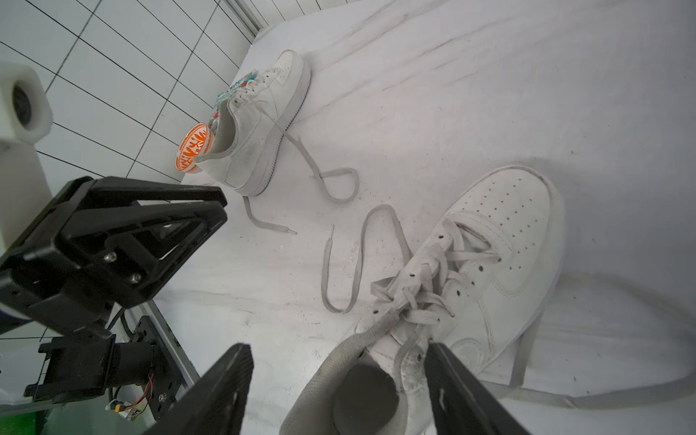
(1) Is the shoe at (469, 292) to the gripper's left or to its right? Use a full sentence.
Solution: With respect to the fingers, the shoe at (469, 292) is located on the right.
(2) How far forward is the shoe at (469, 292), measured from the fingertips along where the gripper points (cm)? Round it. Use a full sentence.
Solution: Along the tool axis, the shoe at (469, 292) sits beyond the tool tip by 7 centimeters.
